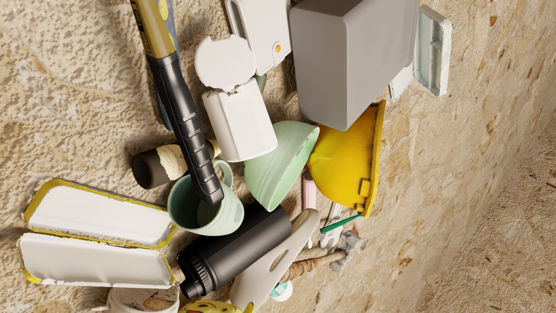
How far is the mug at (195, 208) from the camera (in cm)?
58.1
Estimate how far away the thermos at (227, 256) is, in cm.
65.1
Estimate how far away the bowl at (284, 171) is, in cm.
62.2
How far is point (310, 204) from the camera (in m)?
0.843
